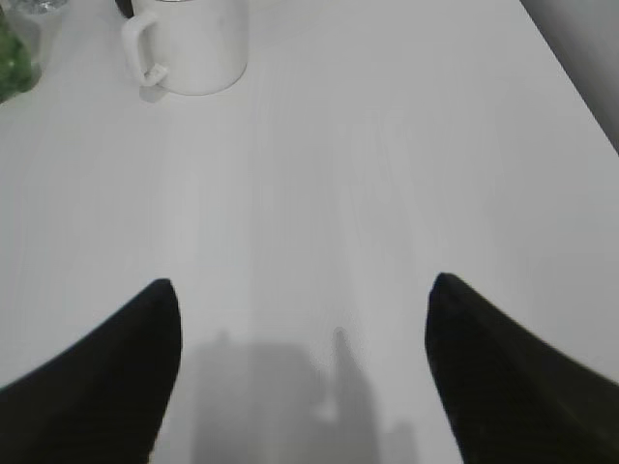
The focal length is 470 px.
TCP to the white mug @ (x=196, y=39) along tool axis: 29.0 centimetres
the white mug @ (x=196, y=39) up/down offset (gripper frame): up by 4.4 centimetres
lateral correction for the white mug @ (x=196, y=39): left
